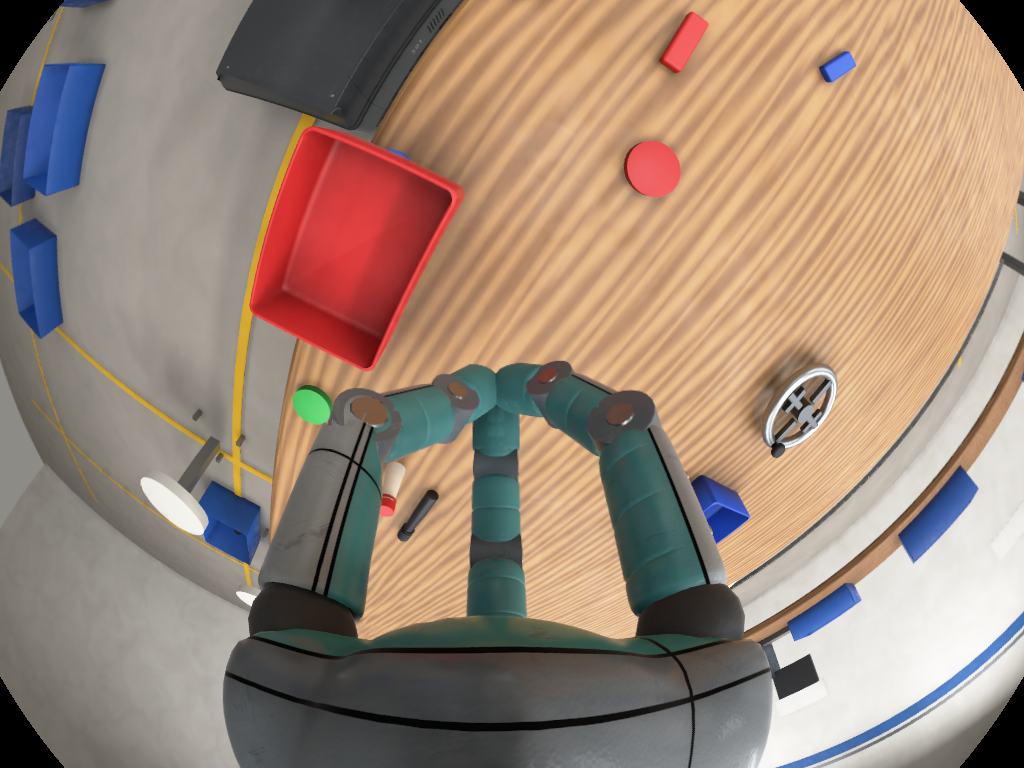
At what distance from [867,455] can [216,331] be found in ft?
6.545

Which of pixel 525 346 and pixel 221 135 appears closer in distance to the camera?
pixel 525 346

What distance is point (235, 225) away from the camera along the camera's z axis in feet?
2.784

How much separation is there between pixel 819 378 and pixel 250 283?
4.831ft

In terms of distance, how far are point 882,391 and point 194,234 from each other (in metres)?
1.893

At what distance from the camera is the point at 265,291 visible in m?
0.218

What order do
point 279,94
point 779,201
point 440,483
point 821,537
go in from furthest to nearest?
point 821,537
point 279,94
point 440,483
point 779,201

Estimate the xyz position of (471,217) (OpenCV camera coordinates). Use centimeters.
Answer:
(-3.0, -12.2, 24.0)

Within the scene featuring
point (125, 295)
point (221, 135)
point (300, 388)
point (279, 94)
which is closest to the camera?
point (300, 388)

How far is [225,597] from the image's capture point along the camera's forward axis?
2841 mm

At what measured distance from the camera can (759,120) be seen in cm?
18.6

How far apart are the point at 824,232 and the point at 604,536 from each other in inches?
18.73

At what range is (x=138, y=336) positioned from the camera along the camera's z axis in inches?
39.84

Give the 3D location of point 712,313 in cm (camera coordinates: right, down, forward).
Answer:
(18.4, -6.5, 28.6)

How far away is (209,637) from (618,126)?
549.5 cm

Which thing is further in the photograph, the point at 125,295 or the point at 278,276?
the point at 125,295

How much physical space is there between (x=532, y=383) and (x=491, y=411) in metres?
0.024

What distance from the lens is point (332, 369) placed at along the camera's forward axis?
306 mm

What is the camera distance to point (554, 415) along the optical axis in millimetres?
102

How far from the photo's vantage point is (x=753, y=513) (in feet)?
1.582

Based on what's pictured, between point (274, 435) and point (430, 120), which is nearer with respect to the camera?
point (430, 120)

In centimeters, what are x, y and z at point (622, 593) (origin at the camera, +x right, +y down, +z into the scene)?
(22.2, 42.1, 60.5)

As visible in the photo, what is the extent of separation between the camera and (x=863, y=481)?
152.1 cm
